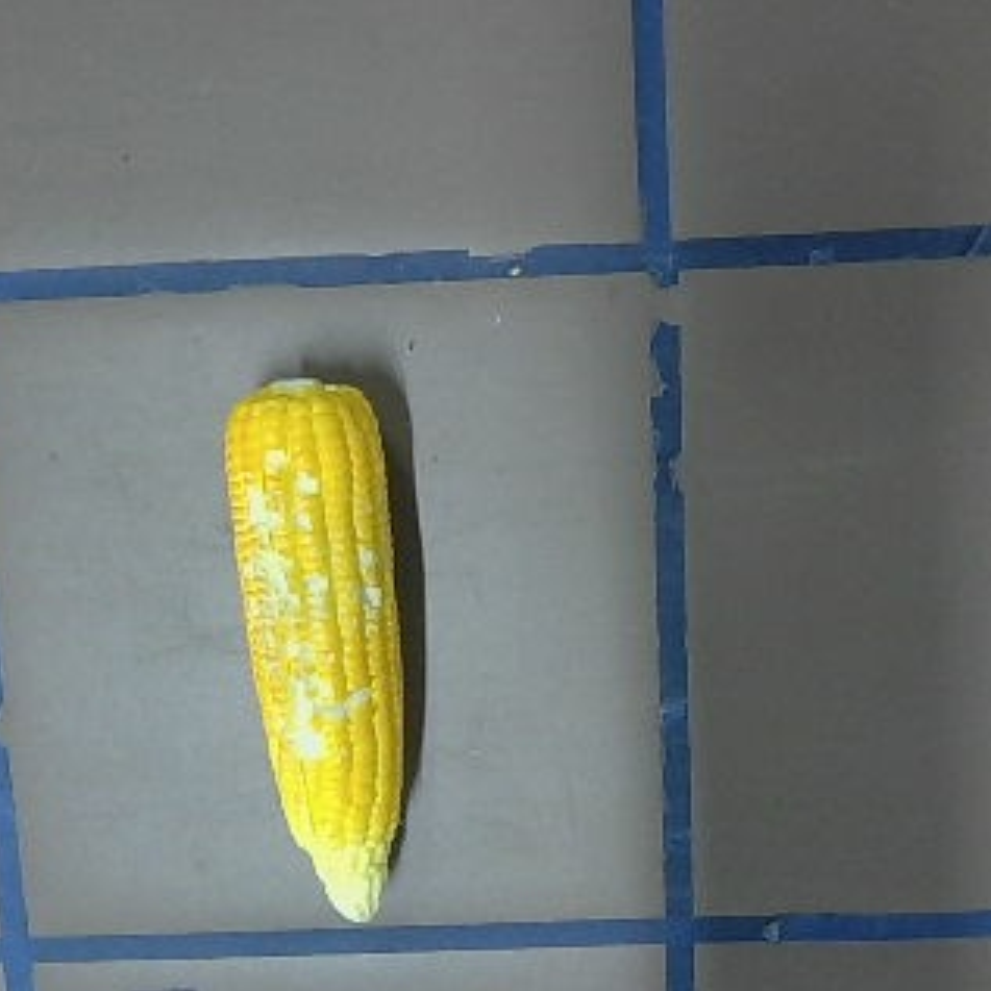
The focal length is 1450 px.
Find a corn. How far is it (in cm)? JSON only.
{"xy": [307, 479], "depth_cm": 44.3}
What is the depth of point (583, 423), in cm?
48.8
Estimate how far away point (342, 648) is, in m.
0.457
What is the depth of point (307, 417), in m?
0.448
